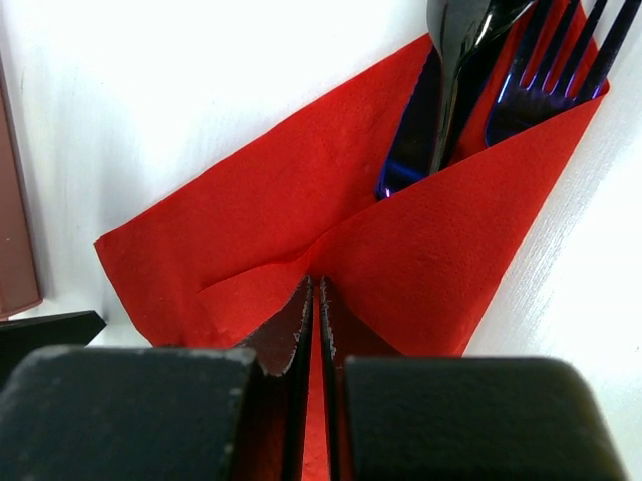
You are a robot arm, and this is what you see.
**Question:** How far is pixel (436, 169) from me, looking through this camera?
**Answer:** approximately 4.7 inches

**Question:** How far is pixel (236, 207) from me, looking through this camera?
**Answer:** approximately 6.1 inches

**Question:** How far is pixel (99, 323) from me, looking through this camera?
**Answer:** approximately 7.8 inches

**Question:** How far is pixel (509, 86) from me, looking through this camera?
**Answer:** approximately 4.2 inches

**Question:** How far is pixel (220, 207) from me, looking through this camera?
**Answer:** approximately 6.2 inches

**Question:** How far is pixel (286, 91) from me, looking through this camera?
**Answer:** approximately 5.3 inches

